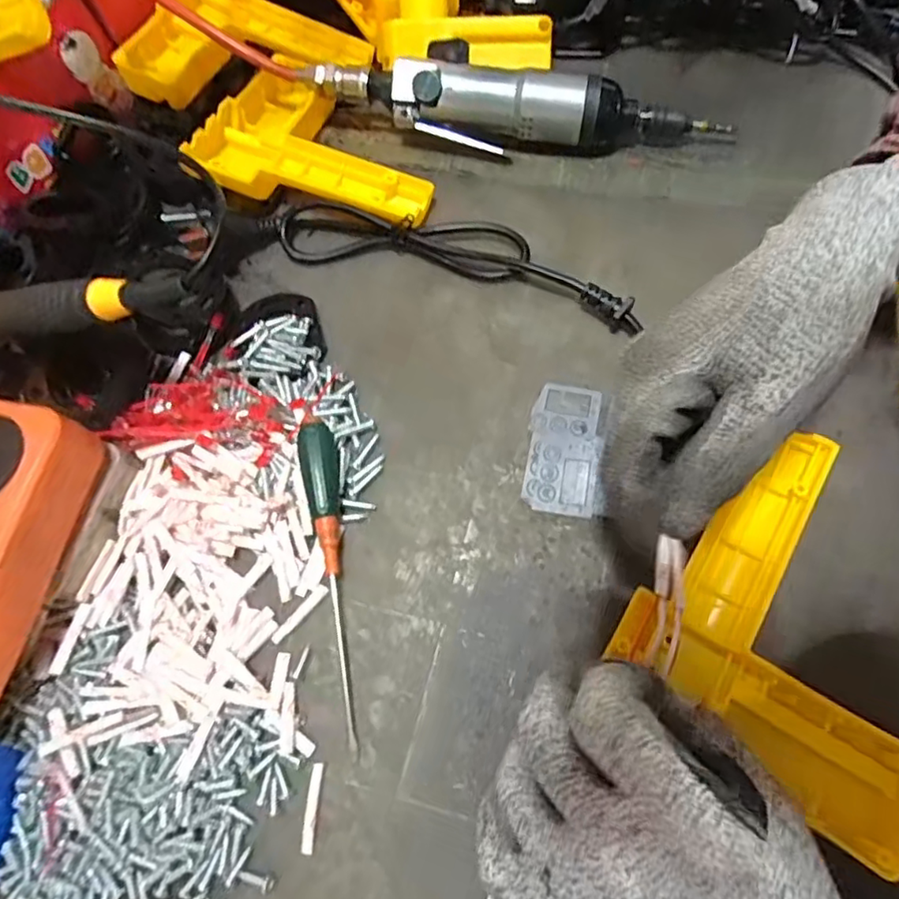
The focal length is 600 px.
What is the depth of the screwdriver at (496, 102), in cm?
38.1
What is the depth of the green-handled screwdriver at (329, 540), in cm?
27.3
